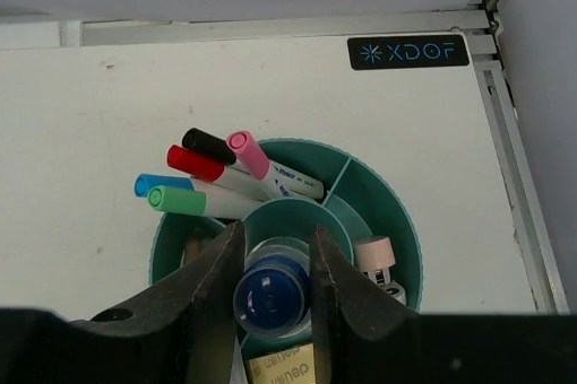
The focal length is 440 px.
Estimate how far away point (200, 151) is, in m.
0.229
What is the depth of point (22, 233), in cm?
32.8
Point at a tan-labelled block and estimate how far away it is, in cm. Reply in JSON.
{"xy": [293, 373], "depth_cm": 19.9}
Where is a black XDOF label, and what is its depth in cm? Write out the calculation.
Pixel: (407, 50)
Opposite edges: (350, 54), (466, 49)
Size in the image = √((466 − 350)² + (54 − 49)²) = 116 px
True size ≈ 11.0 cm
Distance from the camera = focal length × true size ÷ size in the image = 440 × 11.0 ÷ 116 = 41.7 cm
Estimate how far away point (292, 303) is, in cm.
11.8
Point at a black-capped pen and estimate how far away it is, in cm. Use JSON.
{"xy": [206, 144], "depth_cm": 22.9}
